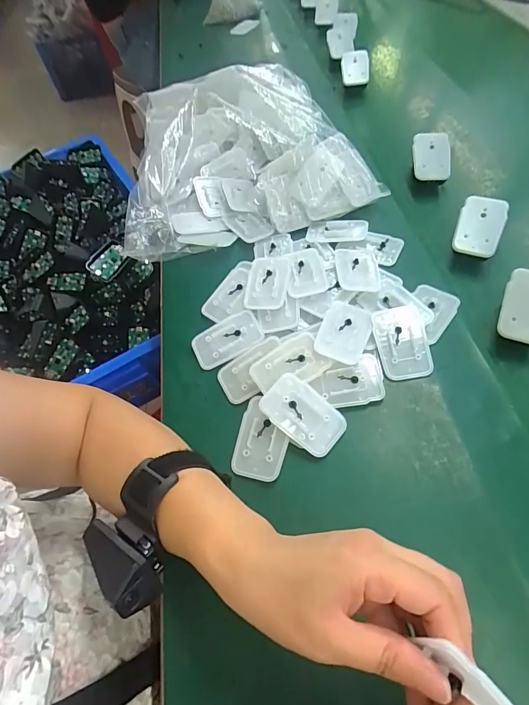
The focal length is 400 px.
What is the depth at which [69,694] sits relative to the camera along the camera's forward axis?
0.854 feet

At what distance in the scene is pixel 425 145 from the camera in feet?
1.541

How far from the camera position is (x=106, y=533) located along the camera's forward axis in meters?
0.270

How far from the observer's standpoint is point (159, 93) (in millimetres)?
511

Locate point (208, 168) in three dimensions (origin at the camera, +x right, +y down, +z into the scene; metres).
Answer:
(-0.073, -0.239, 0.513)

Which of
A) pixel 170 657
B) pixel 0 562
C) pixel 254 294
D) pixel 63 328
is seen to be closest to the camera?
pixel 0 562

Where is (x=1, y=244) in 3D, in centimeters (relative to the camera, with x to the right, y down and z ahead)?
(-45.0, -18.4, 67.7)

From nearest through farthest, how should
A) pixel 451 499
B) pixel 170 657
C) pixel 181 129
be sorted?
pixel 170 657 → pixel 451 499 → pixel 181 129

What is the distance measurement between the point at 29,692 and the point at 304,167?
485 millimetres

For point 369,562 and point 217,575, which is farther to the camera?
point 217,575

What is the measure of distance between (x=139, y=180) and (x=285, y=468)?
1.292 ft

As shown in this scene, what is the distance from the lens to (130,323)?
610 mm

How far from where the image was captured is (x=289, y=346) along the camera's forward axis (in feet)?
1.188

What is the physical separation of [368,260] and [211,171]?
0.245m

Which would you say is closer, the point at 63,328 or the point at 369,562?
the point at 369,562

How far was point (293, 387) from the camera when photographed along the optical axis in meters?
0.338

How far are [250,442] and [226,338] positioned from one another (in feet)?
0.359

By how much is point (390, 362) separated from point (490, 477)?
11.7 centimetres

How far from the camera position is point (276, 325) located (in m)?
0.387

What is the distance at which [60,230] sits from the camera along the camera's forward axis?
2.204 feet

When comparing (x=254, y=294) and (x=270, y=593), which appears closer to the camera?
(x=270, y=593)

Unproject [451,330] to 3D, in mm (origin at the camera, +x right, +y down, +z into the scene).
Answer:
(175, -20, 370)

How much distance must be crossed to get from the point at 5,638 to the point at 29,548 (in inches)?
1.79
